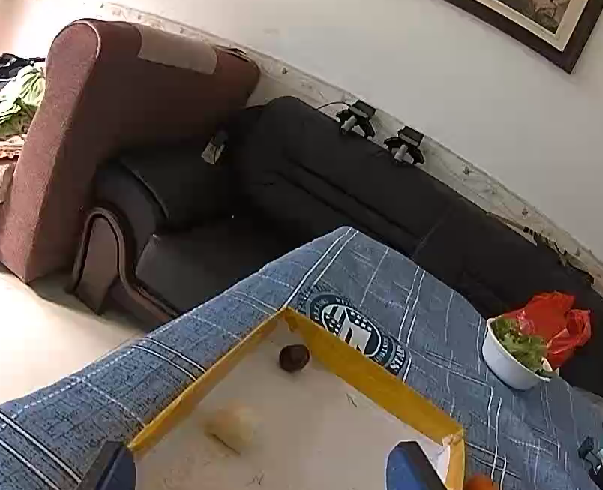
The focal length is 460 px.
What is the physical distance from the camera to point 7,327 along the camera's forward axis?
1.214 meters

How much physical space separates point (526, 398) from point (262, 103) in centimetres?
171.9

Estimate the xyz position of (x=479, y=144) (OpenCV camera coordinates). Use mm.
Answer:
(733, -435, 1787)

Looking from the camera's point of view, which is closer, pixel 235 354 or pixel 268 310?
pixel 235 354

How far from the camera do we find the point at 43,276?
4.779ft

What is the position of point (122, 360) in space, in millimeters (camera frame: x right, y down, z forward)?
(-142, 89, 338)

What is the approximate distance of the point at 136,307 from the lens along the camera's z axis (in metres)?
1.430

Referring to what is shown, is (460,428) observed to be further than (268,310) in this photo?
No

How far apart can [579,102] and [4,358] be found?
226.9 cm

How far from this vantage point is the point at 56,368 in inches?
46.78

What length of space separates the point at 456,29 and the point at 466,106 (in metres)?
0.335

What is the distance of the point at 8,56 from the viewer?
202.8 cm

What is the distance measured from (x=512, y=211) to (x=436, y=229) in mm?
420

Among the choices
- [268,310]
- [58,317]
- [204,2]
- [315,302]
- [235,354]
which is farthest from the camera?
[204,2]

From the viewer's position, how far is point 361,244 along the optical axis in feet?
2.767

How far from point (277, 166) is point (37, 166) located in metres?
0.867

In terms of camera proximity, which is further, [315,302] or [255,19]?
[255,19]

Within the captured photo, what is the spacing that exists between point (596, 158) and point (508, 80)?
0.483m

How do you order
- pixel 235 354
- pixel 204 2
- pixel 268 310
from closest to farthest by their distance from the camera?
pixel 235 354 → pixel 268 310 → pixel 204 2

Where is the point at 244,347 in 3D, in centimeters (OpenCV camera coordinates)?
(-4.8, 8.7, 38.7)

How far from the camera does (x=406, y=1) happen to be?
174.5cm

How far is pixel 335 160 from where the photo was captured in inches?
68.03

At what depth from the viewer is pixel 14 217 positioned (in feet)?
4.327
